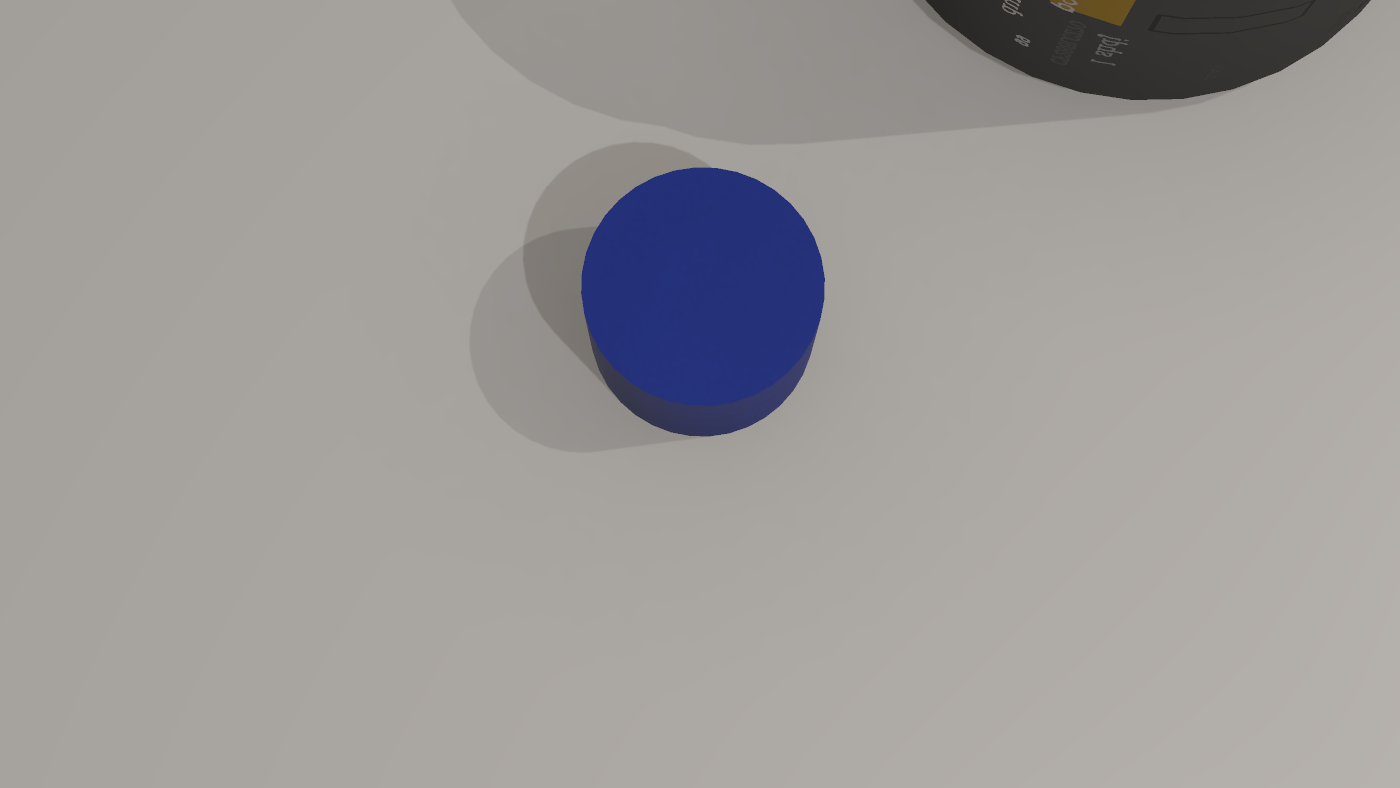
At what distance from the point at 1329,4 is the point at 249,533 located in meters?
0.167

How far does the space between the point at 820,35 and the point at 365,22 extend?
68 millimetres

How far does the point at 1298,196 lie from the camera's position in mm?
346

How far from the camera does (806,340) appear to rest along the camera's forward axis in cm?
31.4

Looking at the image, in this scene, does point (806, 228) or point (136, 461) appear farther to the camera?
point (136, 461)

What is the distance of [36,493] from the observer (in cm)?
33.8

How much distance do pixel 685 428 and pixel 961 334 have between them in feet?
0.143

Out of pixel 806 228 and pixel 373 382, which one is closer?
pixel 806 228

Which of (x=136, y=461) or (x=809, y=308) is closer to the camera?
(x=809, y=308)

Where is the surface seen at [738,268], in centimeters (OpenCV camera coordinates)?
(0.5, -1.7, 31.5)

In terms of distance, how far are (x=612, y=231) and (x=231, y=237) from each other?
0.064 m

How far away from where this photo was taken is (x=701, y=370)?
0.313 metres

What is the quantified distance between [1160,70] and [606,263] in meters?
0.083

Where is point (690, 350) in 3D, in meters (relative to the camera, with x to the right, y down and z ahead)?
(-0.001, -0.006, 0.314)

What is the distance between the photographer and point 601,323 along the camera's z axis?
1.031 feet

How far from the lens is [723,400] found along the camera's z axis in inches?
12.30

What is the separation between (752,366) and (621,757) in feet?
0.201

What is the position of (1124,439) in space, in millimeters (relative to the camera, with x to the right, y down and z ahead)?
(62, 7, 340)

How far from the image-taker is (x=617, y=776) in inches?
13.06

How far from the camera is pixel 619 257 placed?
0.316m

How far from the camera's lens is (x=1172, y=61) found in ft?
1.063
